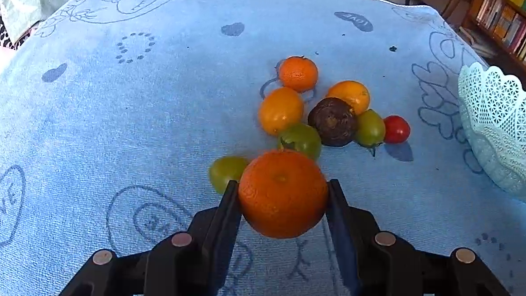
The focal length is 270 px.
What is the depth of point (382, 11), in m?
0.50
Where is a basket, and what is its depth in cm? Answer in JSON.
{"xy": [503, 130], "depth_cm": 28.1}
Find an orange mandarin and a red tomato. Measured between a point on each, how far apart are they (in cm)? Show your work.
Orange mandarin: at (283, 193), depth ≈ 10.0 cm
Red tomato: at (396, 129), depth ≈ 23.0 cm
Difference in the image plane ≈ 10.3 cm
Depth difference = 23.0 - 10.0 = 13.0 cm
Total distance = √(difference in the image plane² + depth difference²) = √(10.3² + 13.0²) = 16.6 cm
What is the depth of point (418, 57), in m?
0.38
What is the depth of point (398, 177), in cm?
21.8
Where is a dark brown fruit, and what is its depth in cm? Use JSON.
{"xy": [332, 120], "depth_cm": 21.9}
